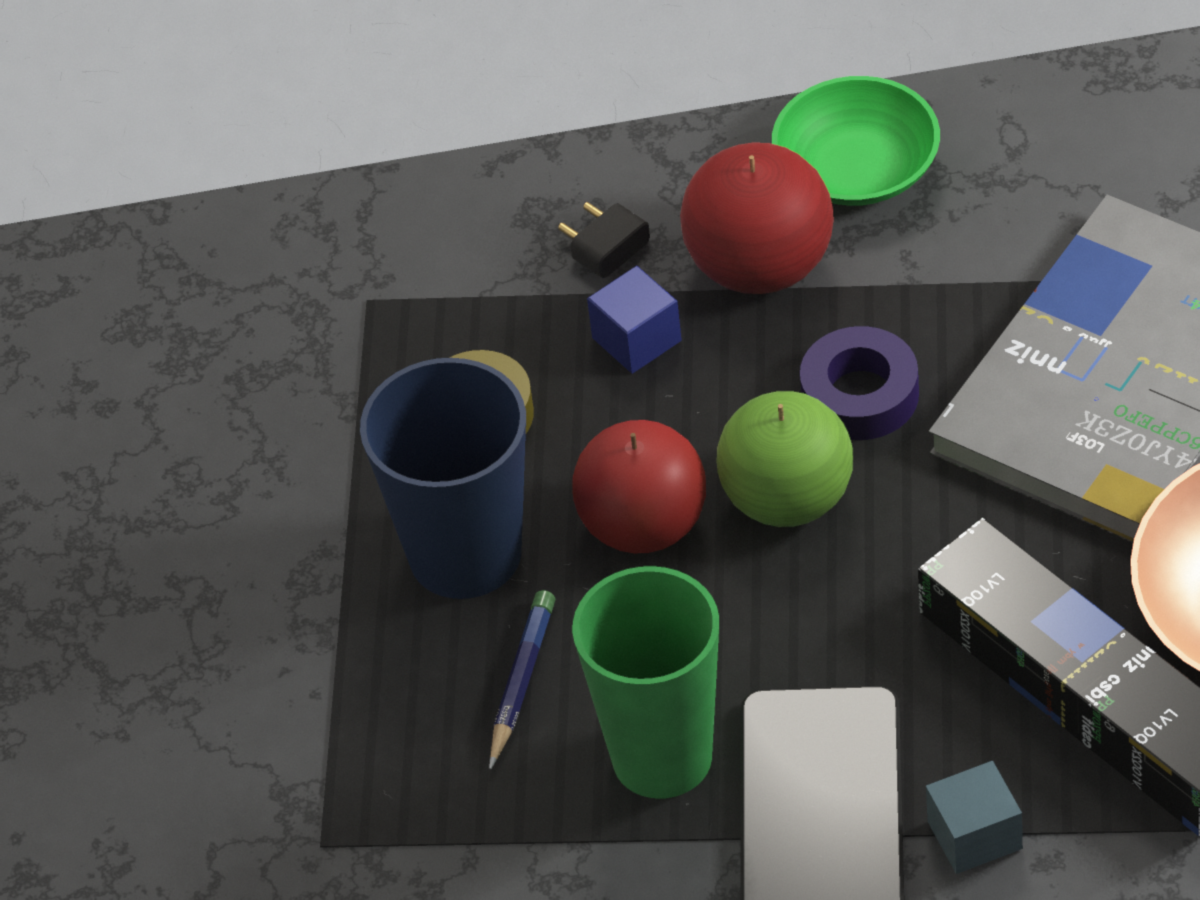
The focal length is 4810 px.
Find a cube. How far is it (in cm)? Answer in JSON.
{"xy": [634, 319], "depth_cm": 246.0}
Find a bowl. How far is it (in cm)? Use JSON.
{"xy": [861, 136], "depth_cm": 256.9}
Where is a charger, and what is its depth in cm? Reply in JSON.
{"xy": [607, 239], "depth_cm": 252.0}
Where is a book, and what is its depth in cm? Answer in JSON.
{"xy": [1092, 376], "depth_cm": 243.1}
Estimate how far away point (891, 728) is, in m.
2.316
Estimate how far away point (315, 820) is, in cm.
232.1
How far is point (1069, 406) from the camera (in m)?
2.420
